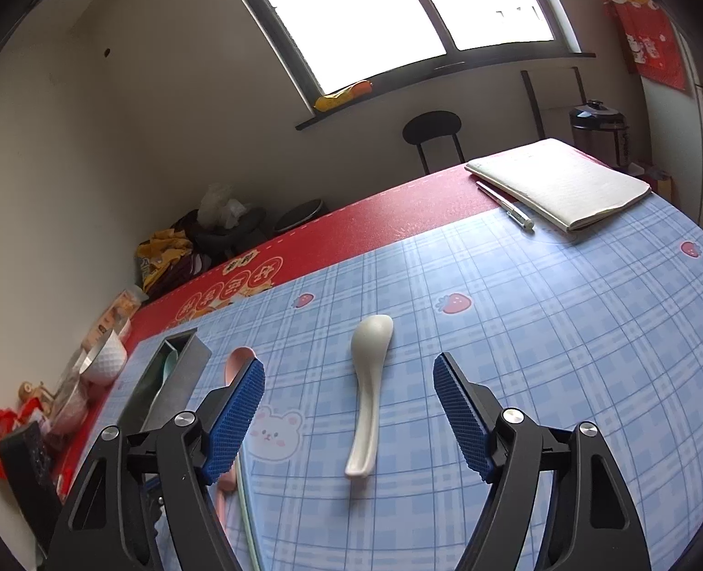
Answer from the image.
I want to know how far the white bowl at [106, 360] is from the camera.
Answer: 16.7 inches
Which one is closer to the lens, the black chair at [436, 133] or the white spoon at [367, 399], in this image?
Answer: the white spoon
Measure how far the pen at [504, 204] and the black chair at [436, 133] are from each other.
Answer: 33.2 inches
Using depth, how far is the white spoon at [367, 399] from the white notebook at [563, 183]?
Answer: 13.3 inches
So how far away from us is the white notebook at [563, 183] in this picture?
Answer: 10.4 inches
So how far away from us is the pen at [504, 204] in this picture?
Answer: 11.6 inches
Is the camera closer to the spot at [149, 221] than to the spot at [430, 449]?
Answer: no
